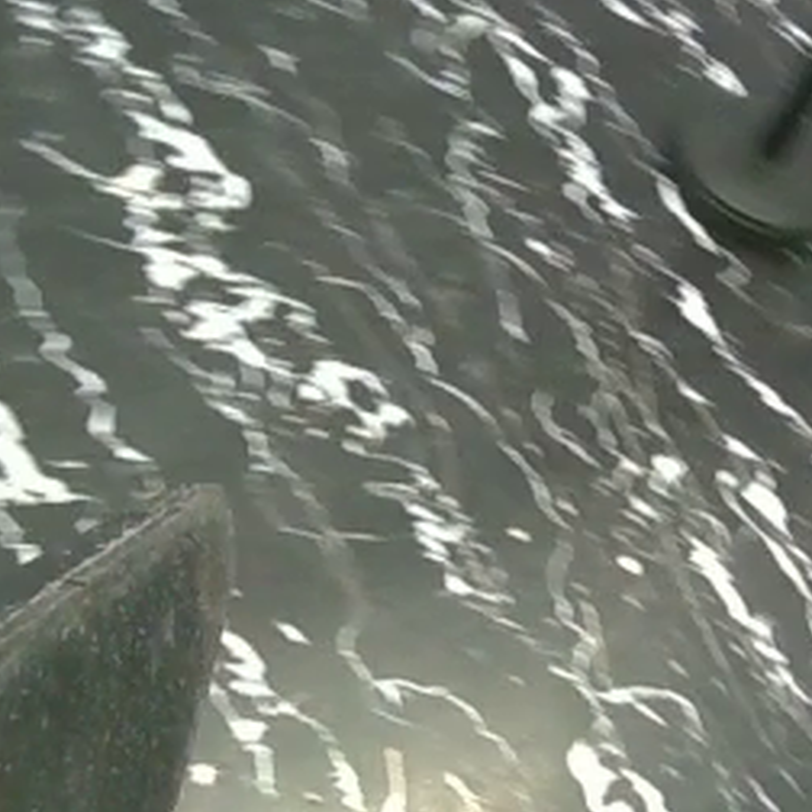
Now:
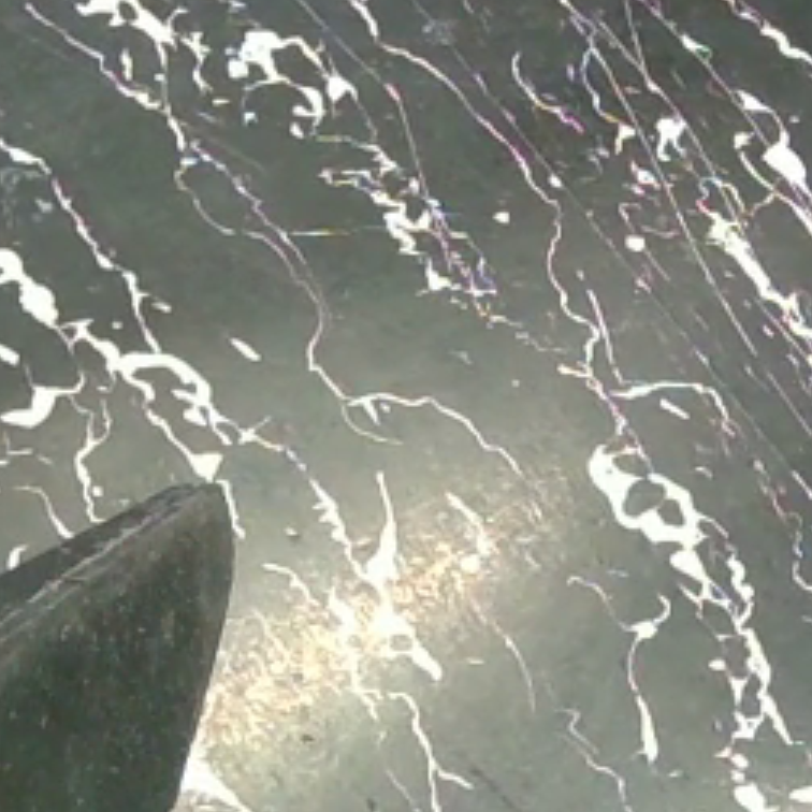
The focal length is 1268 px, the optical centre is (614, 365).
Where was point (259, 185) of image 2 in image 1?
[319, 492]
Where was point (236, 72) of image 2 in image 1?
[307, 394]
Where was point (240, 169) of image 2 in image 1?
[304, 477]
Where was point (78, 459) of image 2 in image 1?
hidden
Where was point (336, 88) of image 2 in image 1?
[391, 414]
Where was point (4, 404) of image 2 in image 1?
hidden
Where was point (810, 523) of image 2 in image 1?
out of view
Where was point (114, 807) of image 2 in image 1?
on the gripper
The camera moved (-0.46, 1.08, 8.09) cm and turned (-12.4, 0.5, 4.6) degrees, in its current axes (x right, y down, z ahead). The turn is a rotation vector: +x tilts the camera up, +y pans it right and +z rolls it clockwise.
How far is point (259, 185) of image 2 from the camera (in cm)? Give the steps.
In image 1: (319, 492)
Lens distortion: small
Without the rotation = (319, 492) rotated by (12.4, -0.5, -4.6) degrees = (307, 241)
Parallax in y = 241 − 185 = 56 px
Pixels from centre = 241 − 365 = -124 px
Depth = (focal length × move down − pixels from centre × move ahead) / parallax = (1268 × 1.08 − (-124) × 8.09) / 56 = (1369.44 − (-1003.16)) / 56 = 2372.6 / 56 = 42.4 cm
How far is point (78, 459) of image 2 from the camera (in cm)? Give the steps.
In image 1: hidden, so can't triangulate
Depth ≈ 35.8 cm
